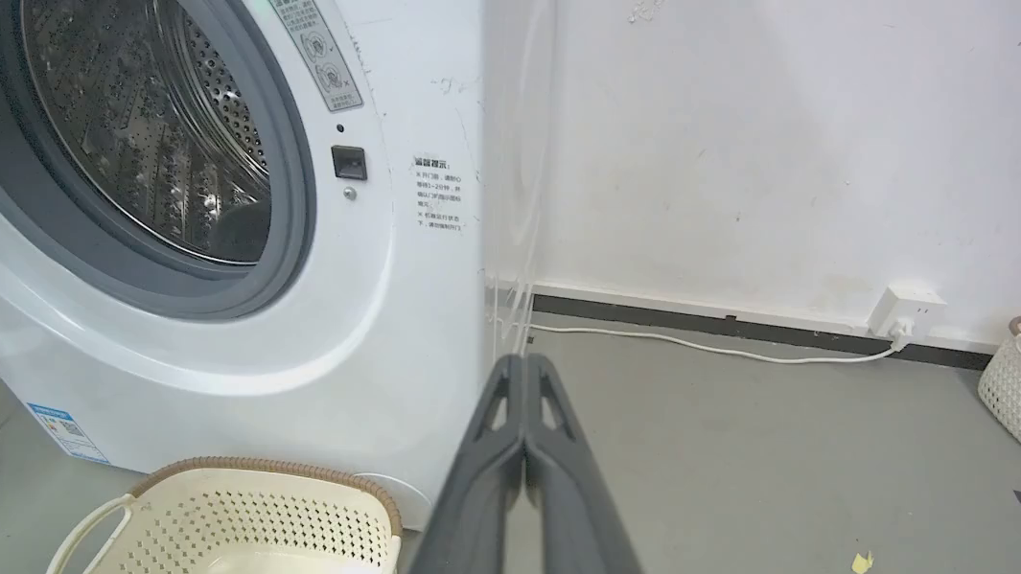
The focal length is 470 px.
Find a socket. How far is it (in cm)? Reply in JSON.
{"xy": [913, 305], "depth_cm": 81.5}
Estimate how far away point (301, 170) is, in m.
0.330
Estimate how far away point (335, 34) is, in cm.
27.4
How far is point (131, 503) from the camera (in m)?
0.469
